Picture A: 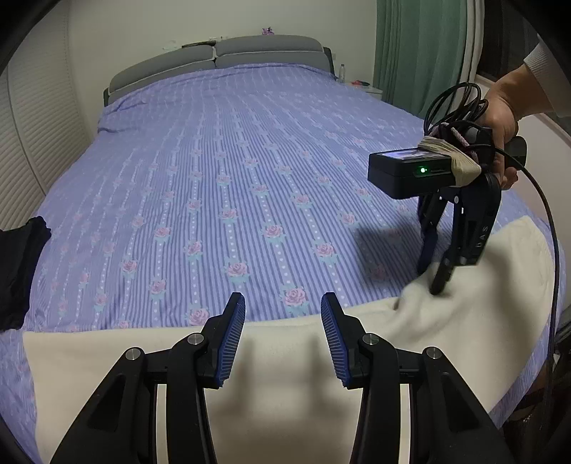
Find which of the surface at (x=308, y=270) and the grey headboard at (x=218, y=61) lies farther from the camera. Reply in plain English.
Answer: The grey headboard at (x=218, y=61) is deeper.
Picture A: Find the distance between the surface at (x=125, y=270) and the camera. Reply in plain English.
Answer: About 238mm.
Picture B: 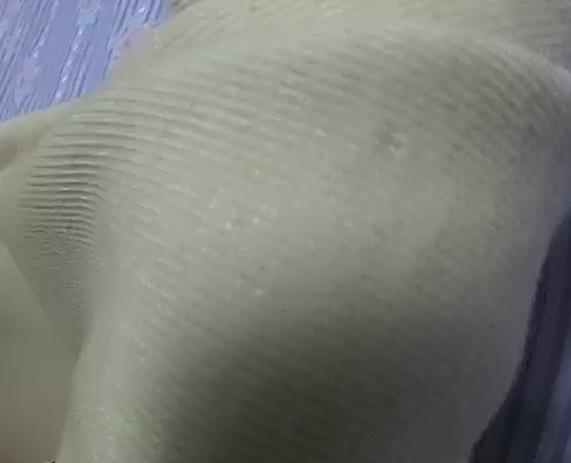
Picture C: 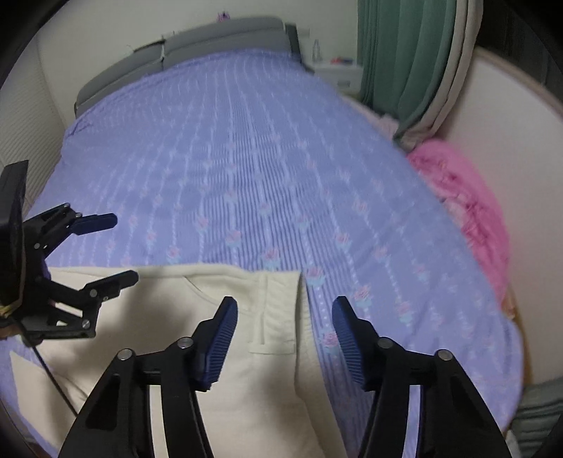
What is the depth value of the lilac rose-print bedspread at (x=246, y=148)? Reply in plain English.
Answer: About 478mm.
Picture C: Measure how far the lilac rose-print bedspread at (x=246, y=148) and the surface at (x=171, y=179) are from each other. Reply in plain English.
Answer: The distance is about 189mm.
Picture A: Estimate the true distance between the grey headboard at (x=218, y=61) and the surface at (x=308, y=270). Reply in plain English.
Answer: Around 1709mm.
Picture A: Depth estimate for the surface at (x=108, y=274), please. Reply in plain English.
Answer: Estimated at 234mm.
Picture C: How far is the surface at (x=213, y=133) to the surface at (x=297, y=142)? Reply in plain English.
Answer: Best guess: 242mm.
